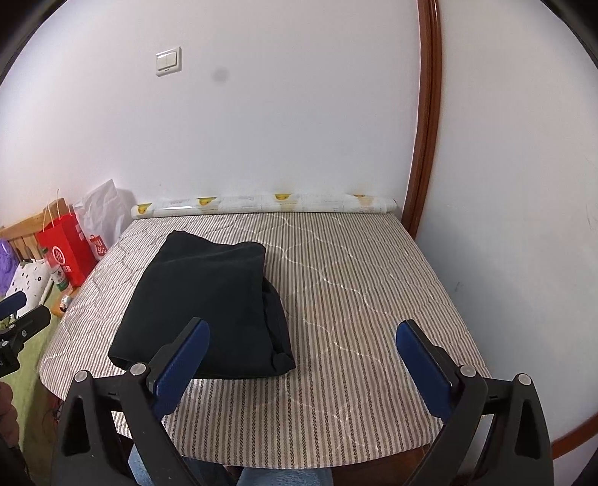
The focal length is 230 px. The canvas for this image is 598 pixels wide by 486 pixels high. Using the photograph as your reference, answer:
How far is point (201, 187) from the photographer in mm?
720

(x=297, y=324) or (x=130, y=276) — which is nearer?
(x=297, y=324)

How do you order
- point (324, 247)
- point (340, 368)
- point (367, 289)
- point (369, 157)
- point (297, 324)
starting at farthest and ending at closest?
point (369, 157)
point (324, 247)
point (367, 289)
point (297, 324)
point (340, 368)

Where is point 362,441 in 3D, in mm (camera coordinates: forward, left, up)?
(206, -79, -249)

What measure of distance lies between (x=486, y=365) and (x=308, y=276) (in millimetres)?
520

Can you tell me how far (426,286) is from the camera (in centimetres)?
46.9

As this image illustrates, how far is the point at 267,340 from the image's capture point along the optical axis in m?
0.310

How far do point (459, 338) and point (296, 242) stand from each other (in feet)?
1.455

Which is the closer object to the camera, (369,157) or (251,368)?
(251,368)

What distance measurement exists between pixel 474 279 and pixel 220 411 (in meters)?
0.622

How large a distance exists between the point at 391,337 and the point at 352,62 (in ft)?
2.362

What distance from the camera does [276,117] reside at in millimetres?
620

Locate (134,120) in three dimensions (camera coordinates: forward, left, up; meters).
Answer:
(0.566, 0.558, 0.423)

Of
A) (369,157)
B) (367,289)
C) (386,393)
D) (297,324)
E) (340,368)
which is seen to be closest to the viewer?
(386,393)

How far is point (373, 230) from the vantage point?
2.151ft

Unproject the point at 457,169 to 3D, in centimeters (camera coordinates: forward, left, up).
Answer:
(52.9, -45.0, 21.4)

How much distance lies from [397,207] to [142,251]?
84.0 cm

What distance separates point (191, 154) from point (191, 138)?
0.171ft

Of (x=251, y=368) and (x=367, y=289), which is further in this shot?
(x=367, y=289)

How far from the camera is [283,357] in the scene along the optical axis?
285 millimetres

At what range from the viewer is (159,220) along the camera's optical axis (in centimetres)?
69.2

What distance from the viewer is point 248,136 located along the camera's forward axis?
647 millimetres

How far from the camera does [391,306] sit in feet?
1.391
